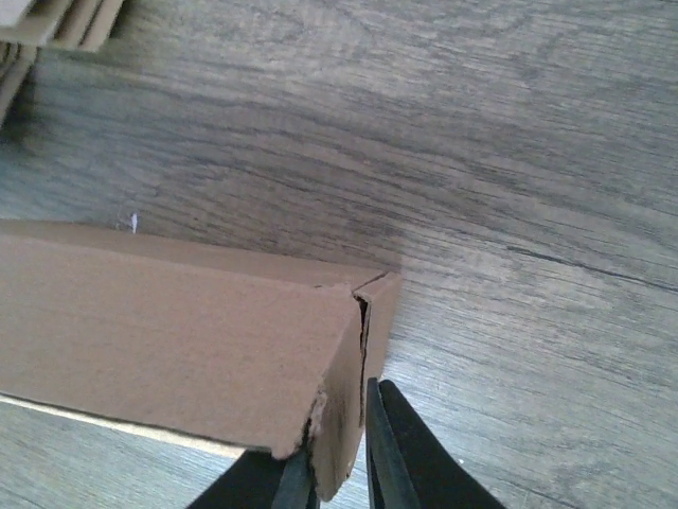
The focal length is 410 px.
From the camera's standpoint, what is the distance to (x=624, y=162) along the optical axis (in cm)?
17.1

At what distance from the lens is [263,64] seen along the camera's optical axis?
202 millimetres

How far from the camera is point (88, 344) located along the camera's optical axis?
84 millimetres

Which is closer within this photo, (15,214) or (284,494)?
(284,494)

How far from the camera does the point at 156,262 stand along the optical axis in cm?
11.0

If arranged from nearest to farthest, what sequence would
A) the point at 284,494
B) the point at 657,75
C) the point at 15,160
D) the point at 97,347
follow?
the point at 284,494 → the point at 97,347 → the point at 657,75 → the point at 15,160

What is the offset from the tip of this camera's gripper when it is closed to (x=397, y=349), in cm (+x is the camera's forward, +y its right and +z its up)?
(10.0, 2.7, -1.0)

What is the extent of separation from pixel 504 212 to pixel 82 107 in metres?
0.226

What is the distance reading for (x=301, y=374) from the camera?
0.077 metres

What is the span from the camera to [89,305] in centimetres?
9.4

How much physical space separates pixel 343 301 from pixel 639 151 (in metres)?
0.155

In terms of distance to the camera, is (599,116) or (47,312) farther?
(599,116)

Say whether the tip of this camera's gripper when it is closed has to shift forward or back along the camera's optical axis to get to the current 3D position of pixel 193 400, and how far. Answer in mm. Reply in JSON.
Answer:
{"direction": "back", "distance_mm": 24}

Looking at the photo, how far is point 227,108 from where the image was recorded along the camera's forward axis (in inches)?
8.13

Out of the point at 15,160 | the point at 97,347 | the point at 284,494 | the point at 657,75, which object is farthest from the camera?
the point at 15,160

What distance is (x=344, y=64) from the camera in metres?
0.193

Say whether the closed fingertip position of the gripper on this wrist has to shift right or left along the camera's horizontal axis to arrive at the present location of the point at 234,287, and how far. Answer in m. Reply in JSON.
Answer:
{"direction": "left", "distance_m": 0.026}

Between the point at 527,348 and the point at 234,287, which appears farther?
the point at 527,348

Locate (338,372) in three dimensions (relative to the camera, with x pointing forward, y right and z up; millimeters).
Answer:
(85, 0, -24)

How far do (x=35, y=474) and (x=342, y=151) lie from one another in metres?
0.260

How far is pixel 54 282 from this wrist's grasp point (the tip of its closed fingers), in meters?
0.077

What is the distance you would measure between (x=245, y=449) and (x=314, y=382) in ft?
0.056

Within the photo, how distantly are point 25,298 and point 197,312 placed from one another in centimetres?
4.4

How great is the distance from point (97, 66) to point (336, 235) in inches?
6.30

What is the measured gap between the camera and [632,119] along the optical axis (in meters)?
0.170

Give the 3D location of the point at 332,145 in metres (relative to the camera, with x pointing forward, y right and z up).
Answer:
(0.197, -0.002, 0.052)

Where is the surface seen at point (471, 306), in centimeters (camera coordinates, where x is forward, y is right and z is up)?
(18.7, 6.1, -2.4)
